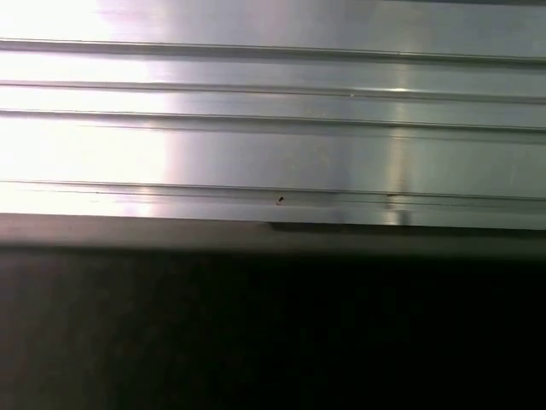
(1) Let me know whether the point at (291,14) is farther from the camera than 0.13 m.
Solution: yes
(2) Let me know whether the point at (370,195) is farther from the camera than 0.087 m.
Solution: yes
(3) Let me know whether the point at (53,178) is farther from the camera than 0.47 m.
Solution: no
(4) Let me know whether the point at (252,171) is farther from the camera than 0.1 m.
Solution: yes
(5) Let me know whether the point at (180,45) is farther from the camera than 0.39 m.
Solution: no
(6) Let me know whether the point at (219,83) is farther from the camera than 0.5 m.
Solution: no
